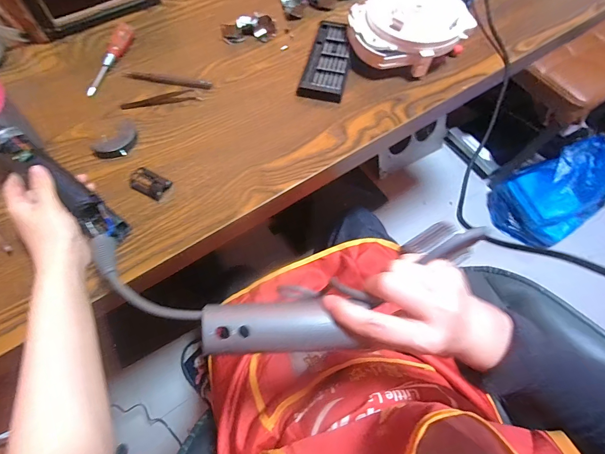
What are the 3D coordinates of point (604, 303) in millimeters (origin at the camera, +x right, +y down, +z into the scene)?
(1066, 274, 1196)

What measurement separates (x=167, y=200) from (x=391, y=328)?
0.29m

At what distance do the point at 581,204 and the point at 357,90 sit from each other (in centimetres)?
100.8

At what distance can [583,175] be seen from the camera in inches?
40.40

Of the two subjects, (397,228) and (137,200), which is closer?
(137,200)

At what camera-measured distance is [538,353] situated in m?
0.52

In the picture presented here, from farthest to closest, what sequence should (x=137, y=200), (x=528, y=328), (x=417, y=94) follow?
(x=528, y=328), (x=417, y=94), (x=137, y=200)

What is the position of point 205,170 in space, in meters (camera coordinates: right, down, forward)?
(-0.124, -0.071, 0.399)

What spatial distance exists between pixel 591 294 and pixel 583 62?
31.21 inches

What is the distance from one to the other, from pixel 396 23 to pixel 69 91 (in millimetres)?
465

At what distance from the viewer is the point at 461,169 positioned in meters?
1.36

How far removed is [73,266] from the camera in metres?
0.29

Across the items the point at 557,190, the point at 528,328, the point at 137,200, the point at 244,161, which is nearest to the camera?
the point at 137,200

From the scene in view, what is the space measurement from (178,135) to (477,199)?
1.27m

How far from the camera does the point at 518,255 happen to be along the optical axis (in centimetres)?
123.0

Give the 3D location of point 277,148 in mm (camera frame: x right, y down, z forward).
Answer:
(-34, -103, 423)

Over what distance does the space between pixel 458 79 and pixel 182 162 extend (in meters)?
0.42

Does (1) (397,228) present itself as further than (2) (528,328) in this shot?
Yes

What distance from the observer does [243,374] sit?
1.615ft

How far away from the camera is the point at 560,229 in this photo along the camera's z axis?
1125 mm

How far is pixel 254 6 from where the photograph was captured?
1.776ft

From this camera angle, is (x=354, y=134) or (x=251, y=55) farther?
(x=251, y=55)

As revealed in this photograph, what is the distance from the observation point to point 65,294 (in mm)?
277
